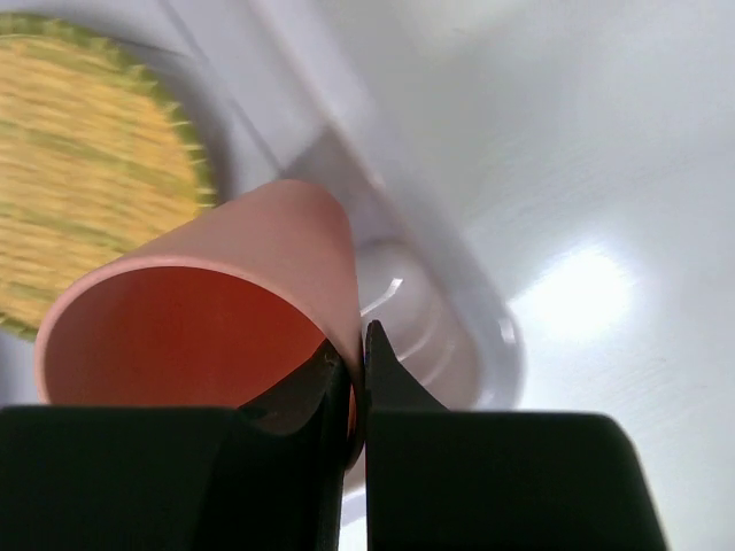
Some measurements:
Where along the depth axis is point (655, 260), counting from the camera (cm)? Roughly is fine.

26 centimetres

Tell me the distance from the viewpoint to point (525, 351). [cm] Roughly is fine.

28 centimetres

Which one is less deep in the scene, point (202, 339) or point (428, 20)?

point (202, 339)

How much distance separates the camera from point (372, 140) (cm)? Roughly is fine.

25 centimetres

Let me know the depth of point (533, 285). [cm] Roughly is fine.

27 centimetres

